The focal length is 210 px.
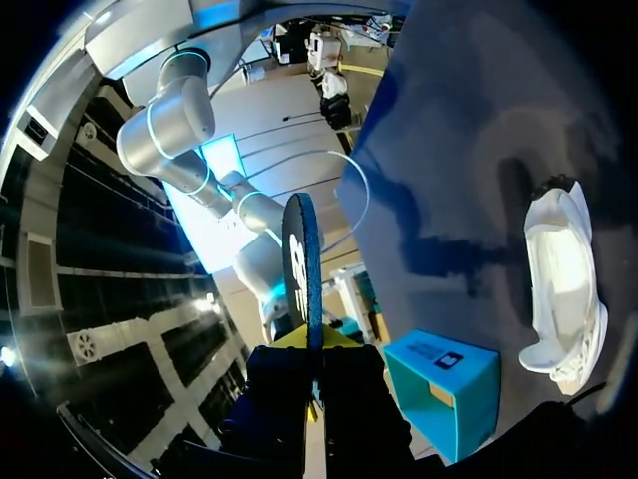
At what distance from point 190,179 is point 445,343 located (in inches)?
29.40

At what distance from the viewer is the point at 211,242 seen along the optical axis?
157.8cm

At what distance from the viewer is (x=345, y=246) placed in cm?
213.0

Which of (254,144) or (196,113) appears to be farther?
(254,144)

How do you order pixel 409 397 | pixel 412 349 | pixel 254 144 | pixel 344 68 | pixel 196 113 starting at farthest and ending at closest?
1. pixel 254 144
2. pixel 344 68
3. pixel 409 397
4. pixel 412 349
5. pixel 196 113

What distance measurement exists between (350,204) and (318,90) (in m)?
2.226

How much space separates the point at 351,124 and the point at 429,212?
2065 millimetres

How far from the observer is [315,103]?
216.9cm

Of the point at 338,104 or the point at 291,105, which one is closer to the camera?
the point at 338,104

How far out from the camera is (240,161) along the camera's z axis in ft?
4.625

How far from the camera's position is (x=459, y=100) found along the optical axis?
21.6 centimetres

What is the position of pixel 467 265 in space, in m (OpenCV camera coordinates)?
(0.297, 0.042, 0.340)

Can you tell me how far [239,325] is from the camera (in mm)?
2052

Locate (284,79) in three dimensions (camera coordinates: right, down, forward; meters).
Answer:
(-0.423, -2.146, 2.101)

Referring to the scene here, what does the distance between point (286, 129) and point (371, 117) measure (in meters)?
1.972

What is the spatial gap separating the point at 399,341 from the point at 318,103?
2599 millimetres

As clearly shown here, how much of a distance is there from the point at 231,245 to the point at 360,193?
1293 millimetres

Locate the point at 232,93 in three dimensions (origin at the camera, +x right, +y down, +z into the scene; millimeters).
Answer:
(-1059, -1898, 1990)

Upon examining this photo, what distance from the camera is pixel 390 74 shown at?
32.5 cm

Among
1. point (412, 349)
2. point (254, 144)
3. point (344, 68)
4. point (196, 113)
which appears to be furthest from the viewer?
point (254, 144)

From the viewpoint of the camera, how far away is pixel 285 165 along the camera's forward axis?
6.870 feet

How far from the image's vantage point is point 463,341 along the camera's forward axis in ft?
1.255

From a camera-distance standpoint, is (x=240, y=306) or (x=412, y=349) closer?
(x=412, y=349)
